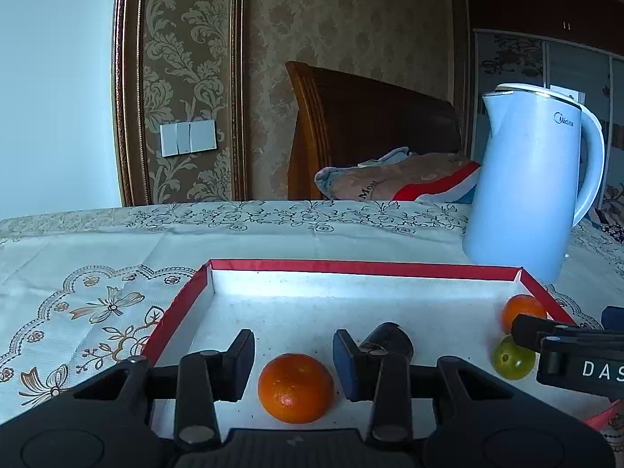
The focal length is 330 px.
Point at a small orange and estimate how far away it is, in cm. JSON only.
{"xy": [296, 387], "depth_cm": 16.8}
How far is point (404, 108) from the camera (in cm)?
159.9
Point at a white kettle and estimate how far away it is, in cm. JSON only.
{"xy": [526, 210], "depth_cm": 30.8}
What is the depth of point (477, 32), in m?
2.532
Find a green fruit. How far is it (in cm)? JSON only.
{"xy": [513, 361], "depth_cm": 18.4}
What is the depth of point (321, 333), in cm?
25.4
